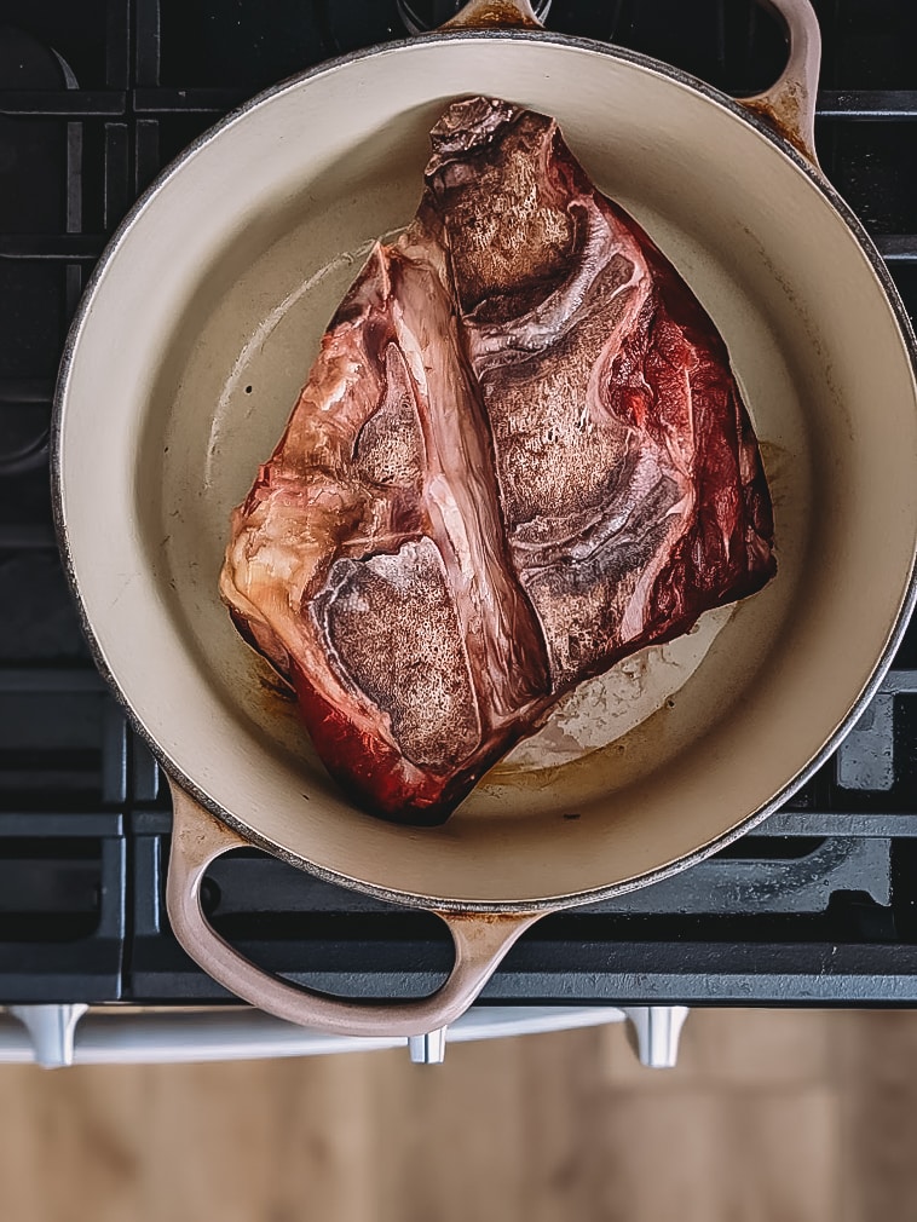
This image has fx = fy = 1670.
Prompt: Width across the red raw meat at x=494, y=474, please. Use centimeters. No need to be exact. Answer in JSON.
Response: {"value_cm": 15}

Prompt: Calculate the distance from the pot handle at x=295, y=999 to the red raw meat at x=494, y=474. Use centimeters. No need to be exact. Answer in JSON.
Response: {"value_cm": 17}

